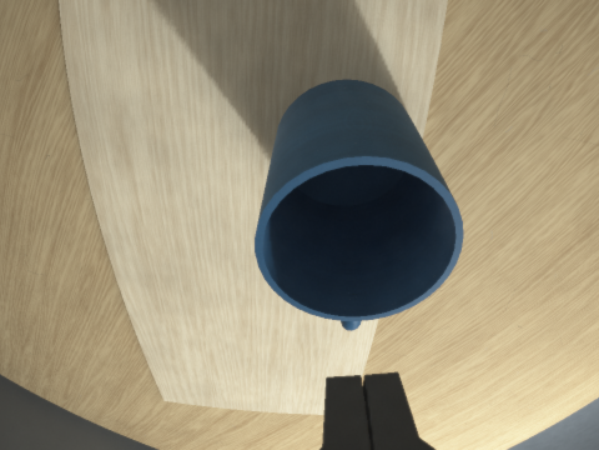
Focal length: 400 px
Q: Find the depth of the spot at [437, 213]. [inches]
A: The spot at [437, 213] sits about 6.5in away.
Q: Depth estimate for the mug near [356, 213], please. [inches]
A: The camera is 9.0in from the mug near [356, 213].
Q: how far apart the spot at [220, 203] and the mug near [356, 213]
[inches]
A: Approximately 3.2in.
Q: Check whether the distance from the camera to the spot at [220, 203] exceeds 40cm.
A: no
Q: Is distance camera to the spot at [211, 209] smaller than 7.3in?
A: no
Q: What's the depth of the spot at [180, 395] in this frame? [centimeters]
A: 38.6cm.
